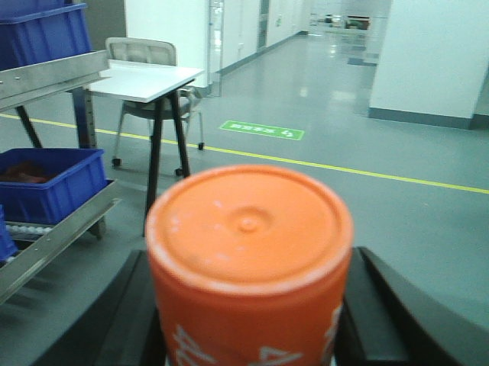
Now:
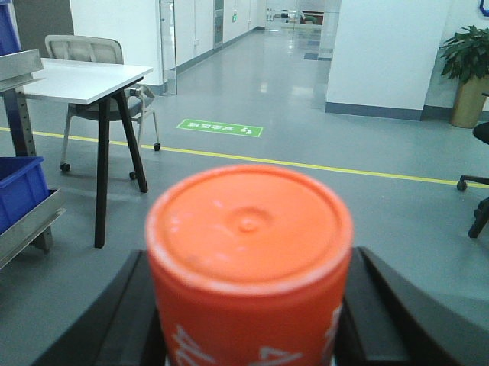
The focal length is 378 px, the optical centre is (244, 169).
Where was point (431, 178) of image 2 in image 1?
[477, 188]
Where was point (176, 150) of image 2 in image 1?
[218, 150]
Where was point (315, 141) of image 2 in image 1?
[357, 146]
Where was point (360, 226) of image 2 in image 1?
[400, 232]
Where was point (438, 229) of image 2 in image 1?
[482, 239]
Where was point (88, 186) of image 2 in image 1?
[137, 180]
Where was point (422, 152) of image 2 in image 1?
[469, 162]
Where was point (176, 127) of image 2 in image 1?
[219, 128]
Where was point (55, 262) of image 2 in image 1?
[108, 247]
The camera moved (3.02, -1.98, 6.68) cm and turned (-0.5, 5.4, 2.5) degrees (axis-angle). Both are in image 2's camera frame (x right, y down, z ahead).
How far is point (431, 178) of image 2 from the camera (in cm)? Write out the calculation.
Match in image 1: (477, 188)
Lens distortion: small
Without the rotation = (477, 188) rotated by (0.5, -5.4, -2.5) degrees = (431, 175)
Shift in y = 175 - 178 = -3 px, too small to triangulate
Depth ≈ 248.1 cm
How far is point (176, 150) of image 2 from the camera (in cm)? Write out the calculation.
Match in image 1: (218, 150)
Lens distortion: small
Without the rotation = (218, 150) rotated by (0.5, -5.4, -2.5) degrees = (181, 148)
Shift in x = 181 - 176 = 5 px, too small to triangulate
Depth ≈ 269.3 cm
